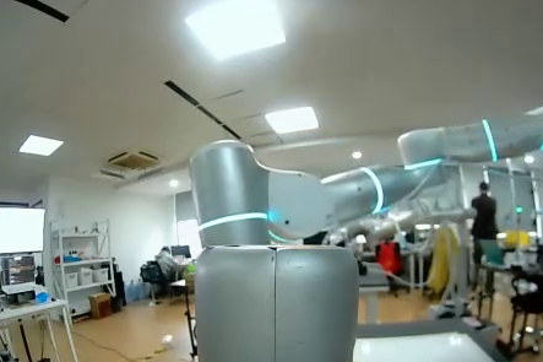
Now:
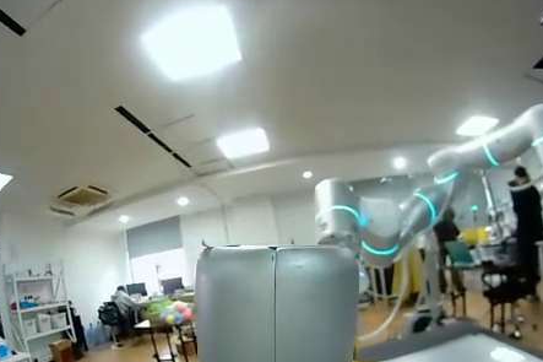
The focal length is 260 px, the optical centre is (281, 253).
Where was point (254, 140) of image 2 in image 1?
[303, 117]
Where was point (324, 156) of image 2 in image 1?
[373, 138]
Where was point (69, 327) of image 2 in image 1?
[110, 281]
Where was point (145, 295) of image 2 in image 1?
[188, 257]
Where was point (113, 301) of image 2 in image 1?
[156, 260]
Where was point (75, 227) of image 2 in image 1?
[124, 189]
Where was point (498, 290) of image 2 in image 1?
[524, 298]
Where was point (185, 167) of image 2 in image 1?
[235, 138]
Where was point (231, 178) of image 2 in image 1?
[280, 152]
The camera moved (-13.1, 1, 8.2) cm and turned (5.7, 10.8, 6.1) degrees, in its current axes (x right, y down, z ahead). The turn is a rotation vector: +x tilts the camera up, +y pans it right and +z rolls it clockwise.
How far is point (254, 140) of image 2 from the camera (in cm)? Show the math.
Match in image 1: (303, 117)
Lens distortion: too large to triangulate
Depth: about 304.2 cm
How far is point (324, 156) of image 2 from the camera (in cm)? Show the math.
Match in image 1: (373, 138)
Lens distortion: too large to triangulate
Depth: about 380.1 cm
